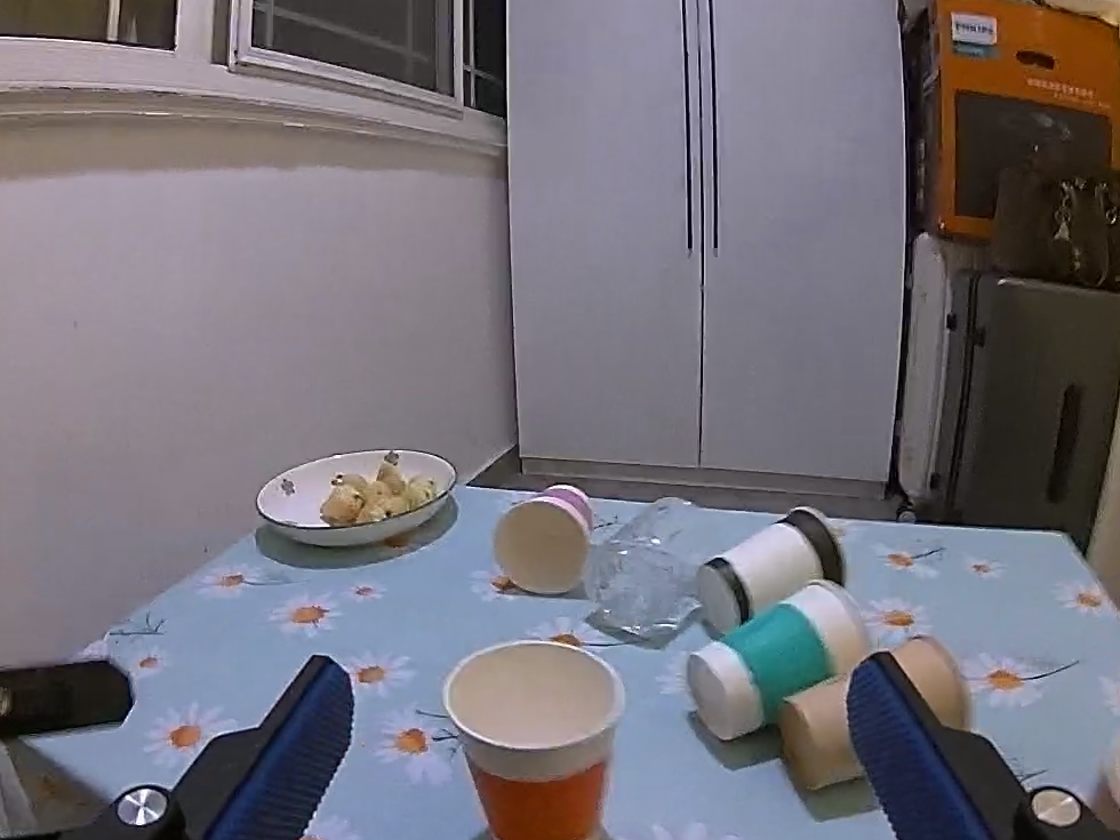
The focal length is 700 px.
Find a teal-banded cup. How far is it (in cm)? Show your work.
Position in the image: (804, 642)
Edges: (697, 708), (861, 611)
Size in the image = sqrt((861 - 697)**2 + (708 - 611)**2) = 191 px
Actual size ~ 10.7 cm
Distance from the camera = focal length * actual size / size in the image = 700 * 10.7 / 191 = 39.2 cm
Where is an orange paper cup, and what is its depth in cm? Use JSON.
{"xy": [536, 710], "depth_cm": 29.8}
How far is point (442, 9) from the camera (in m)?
1.368
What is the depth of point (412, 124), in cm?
125.9
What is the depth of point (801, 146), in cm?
149.0
